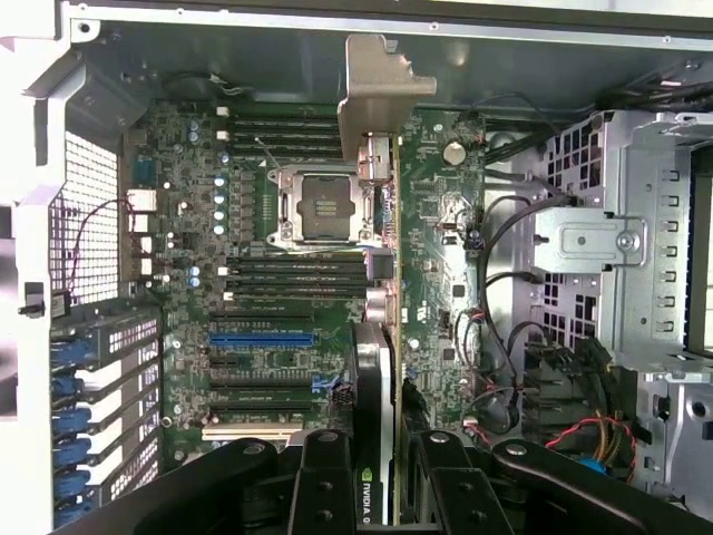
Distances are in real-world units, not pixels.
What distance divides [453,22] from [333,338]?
0.853ft

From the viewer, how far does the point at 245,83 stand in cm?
34.7

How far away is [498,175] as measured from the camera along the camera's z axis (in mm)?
409

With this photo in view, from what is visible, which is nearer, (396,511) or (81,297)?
(396,511)

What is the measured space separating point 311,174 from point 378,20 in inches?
6.40

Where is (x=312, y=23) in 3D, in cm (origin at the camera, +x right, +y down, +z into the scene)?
(-2.3, -13.5, 23.7)

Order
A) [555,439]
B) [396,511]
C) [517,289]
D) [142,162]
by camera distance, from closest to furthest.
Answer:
[396,511], [555,439], [142,162], [517,289]

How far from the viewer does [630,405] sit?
12.97 inches

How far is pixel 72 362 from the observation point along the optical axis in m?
0.265

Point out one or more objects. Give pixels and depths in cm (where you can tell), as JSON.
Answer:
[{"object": "gpu", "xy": [373, 379], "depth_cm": 13.4}, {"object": "dull silver metal bracket", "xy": [379, 78]}]

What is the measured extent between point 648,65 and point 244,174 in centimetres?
30.9

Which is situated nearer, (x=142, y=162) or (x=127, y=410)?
(x=127, y=410)

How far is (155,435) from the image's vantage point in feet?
1.216

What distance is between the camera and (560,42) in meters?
0.251

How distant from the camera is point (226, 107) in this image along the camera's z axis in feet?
1.187

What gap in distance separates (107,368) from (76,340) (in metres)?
0.032

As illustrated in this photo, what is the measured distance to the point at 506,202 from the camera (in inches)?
16.01

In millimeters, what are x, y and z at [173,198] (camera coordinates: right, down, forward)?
(-158, -64, 380)
